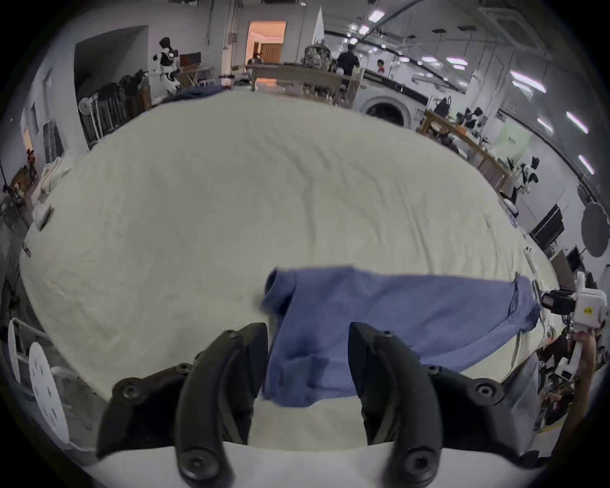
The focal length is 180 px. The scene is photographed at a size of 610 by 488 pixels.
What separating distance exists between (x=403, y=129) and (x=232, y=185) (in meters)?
0.98

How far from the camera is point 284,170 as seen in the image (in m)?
0.28

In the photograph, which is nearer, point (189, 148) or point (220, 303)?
point (220, 303)

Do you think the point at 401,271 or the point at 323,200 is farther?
the point at 323,200

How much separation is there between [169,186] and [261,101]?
1.950 ft

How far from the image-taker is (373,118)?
29.19 inches

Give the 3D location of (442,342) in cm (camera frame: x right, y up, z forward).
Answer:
(17.2, -12.3, 16.2)

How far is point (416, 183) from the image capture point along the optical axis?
0.37 metres

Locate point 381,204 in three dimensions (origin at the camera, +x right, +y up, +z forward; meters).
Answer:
(0.129, 0.068, 0.287)

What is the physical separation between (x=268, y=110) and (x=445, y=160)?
2.592ft

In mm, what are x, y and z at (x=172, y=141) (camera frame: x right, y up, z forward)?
(-299, 232, 293)

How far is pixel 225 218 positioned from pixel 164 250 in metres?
0.09

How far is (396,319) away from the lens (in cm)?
17.3

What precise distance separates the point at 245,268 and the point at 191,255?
0.06 metres

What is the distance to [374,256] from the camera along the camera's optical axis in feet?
0.73

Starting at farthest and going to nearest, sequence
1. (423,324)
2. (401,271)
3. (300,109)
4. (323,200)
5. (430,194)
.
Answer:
(300,109) → (430,194) → (323,200) → (401,271) → (423,324)

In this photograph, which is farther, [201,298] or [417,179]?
[417,179]

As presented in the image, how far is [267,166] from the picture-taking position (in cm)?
28.3

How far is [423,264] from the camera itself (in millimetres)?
231

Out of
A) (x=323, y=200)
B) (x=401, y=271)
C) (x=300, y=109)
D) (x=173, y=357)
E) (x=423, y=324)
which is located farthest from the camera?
(x=300, y=109)

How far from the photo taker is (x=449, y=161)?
63.8 cm

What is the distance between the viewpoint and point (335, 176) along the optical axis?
0.30 meters

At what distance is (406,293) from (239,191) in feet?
0.85
